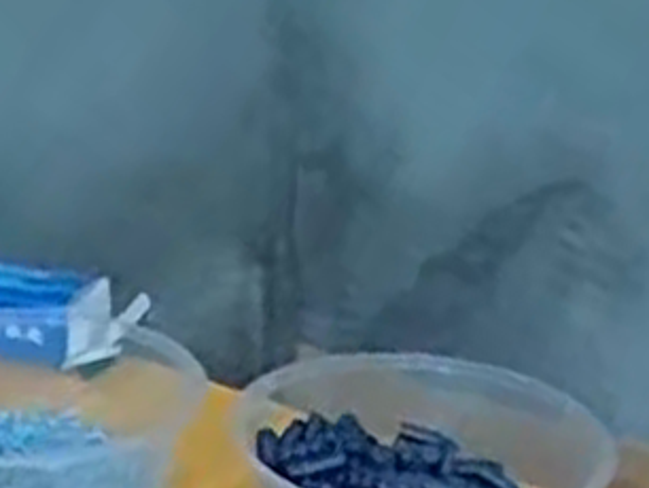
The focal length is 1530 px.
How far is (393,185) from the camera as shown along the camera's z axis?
3.751 feet

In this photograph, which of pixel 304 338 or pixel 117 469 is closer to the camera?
pixel 117 469

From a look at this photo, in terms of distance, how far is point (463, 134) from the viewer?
105.9 centimetres

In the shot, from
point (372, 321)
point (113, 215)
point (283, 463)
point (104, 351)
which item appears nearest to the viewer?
point (283, 463)

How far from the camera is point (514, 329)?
1.163m

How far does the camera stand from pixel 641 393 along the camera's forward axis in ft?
3.791

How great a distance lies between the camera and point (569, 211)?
1049 millimetres

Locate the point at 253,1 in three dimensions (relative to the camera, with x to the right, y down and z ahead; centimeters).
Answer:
(-4.7, -16.2, 104.3)

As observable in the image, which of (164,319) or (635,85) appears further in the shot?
(164,319)

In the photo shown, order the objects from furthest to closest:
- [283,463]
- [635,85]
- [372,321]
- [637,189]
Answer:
1. [372,321]
2. [637,189]
3. [635,85]
4. [283,463]

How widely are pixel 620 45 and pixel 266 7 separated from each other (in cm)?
27.3

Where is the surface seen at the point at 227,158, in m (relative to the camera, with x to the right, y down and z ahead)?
(-0.074, -0.066, 1.195)

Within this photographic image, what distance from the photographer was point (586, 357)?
114.8cm

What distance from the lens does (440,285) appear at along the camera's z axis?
119.7 centimetres

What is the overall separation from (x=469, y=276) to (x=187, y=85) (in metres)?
0.254

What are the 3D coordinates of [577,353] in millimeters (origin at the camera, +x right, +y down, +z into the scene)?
(192, 82, 1153)

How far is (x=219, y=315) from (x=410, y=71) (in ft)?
0.878

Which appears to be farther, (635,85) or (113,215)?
(113,215)

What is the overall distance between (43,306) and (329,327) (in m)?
0.516

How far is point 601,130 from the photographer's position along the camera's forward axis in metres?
0.958

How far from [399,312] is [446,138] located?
0.207 metres

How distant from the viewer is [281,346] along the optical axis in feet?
3.948

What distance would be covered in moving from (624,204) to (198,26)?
0.322 metres
